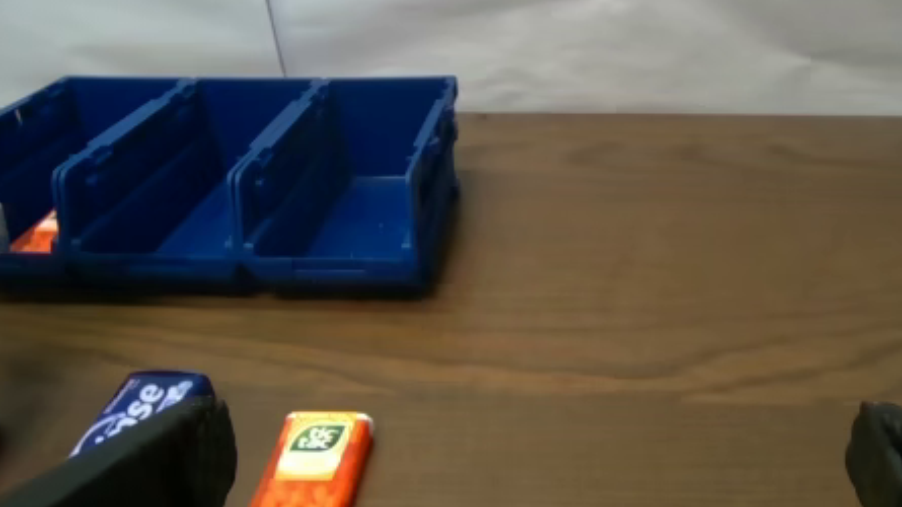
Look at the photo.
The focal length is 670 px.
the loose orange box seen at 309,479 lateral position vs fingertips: left by 3.8 inches
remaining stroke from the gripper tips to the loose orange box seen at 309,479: 4.1 inches
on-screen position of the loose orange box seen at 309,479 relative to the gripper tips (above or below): below
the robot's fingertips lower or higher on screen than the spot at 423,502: higher
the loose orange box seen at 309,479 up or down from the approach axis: down
